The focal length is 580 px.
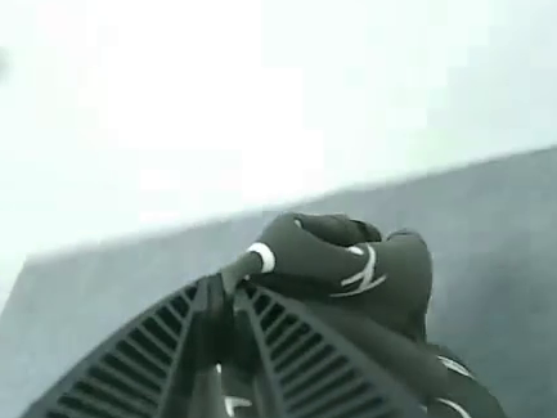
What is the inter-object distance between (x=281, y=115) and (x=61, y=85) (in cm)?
19.2

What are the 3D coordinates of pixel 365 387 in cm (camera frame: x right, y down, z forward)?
(1.4, 2.9, 9.5)

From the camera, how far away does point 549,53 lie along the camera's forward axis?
1.511 ft

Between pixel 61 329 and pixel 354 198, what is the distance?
319 mm

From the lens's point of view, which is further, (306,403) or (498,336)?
(498,336)

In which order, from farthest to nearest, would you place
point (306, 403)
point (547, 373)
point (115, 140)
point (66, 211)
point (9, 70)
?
point (66, 211) > point (115, 140) > point (9, 70) > point (547, 373) > point (306, 403)

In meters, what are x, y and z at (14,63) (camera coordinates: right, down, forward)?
(-0.219, -0.121, 0.474)

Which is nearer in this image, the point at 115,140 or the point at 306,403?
the point at 306,403

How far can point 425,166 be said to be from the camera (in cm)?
54.0

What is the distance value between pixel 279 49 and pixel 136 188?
8.55 inches

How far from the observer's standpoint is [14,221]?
2.055ft

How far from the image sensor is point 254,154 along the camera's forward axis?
550mm

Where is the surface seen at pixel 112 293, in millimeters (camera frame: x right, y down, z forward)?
(-168, 86, 587)

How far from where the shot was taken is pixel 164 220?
62.1 centimetres

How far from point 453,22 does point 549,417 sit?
0.286 meters

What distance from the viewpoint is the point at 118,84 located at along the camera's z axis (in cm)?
49.3

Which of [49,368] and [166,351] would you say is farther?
[49,368]

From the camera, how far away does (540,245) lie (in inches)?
18.03

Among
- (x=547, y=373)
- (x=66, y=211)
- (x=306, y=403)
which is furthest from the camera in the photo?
(x=66, y=211)

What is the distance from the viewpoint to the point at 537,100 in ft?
1.611

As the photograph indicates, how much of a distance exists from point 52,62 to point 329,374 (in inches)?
17.71

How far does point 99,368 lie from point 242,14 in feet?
1.270

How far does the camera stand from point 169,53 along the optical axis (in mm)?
469
